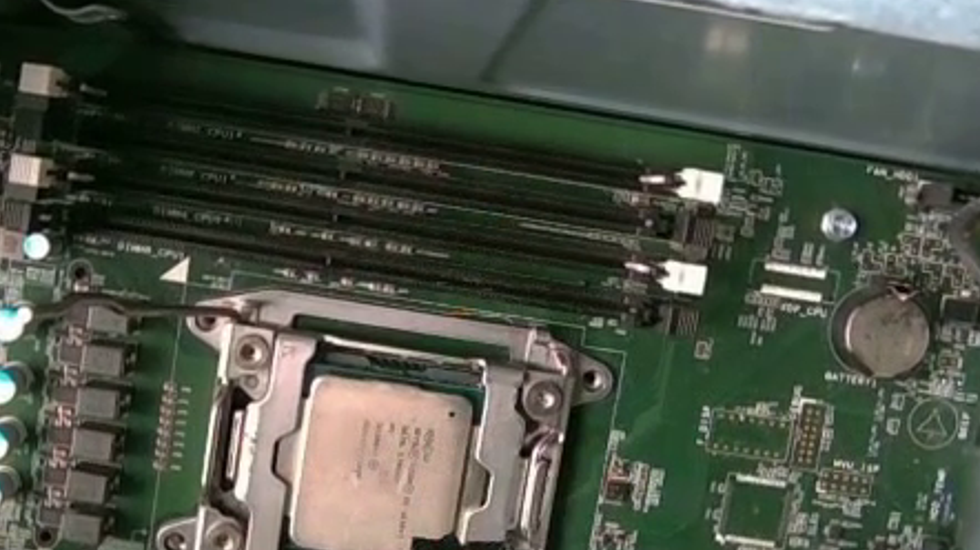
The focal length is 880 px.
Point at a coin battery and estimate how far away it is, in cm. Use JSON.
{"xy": [876, 333], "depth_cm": 20.5}
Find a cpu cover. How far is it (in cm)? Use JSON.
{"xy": [238, 446], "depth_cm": 20.8}
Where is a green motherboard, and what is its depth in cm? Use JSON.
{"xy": [763, 429], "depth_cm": 21.3}
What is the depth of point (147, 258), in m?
0.21
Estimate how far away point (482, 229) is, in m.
0.21
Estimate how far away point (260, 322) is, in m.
0.21
